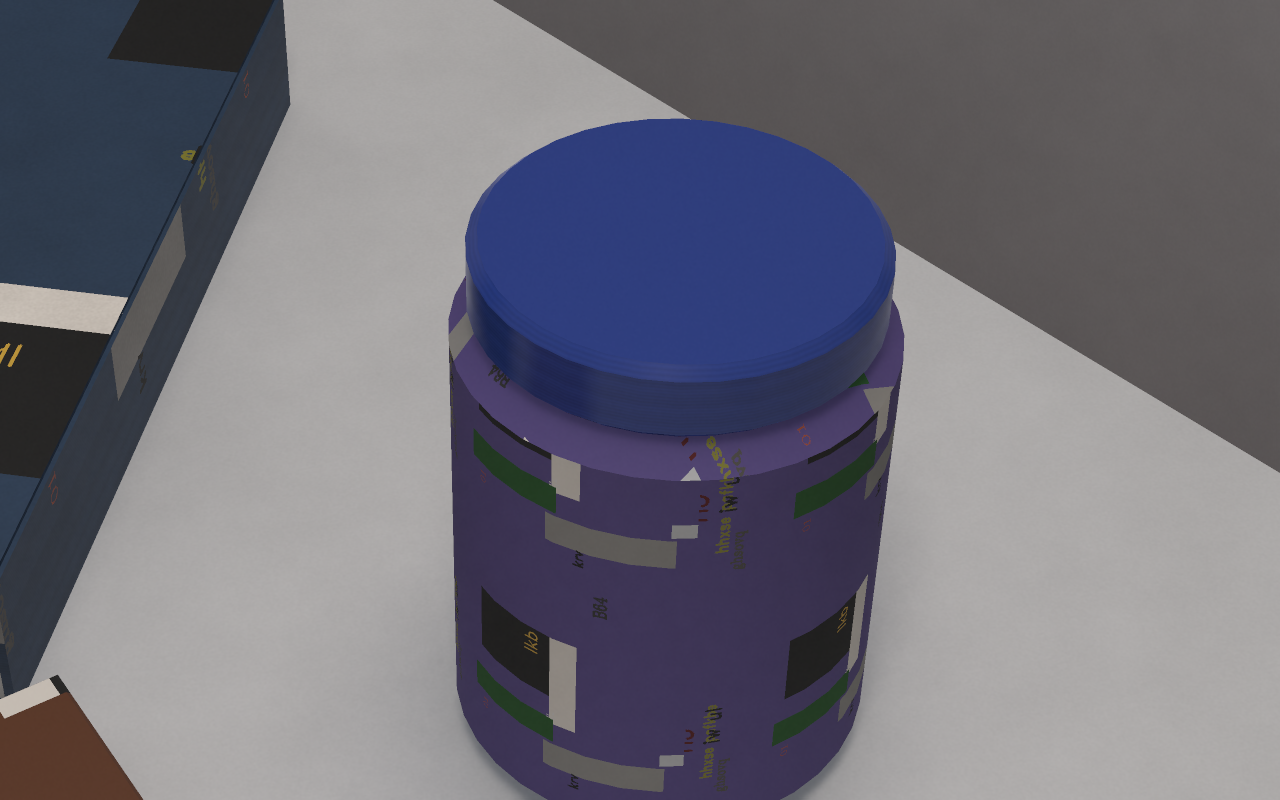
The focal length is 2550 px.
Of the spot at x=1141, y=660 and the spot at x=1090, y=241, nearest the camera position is the spot at x=1141, y=660.
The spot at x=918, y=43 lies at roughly 32.5 in from the camera.
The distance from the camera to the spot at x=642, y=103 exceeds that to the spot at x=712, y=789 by 7.6 in.
